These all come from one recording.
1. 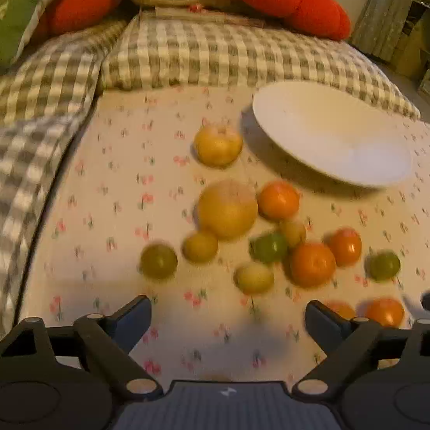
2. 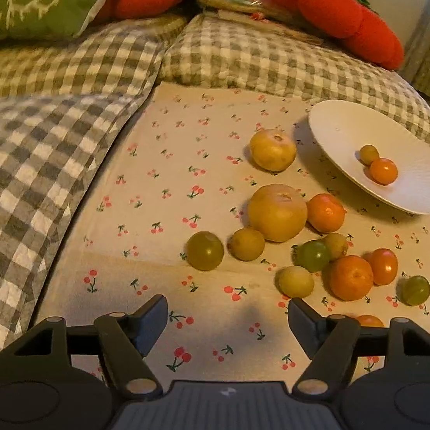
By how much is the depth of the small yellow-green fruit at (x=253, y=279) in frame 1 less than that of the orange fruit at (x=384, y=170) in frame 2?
9.2 cm
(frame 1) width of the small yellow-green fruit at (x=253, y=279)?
3.1 cm
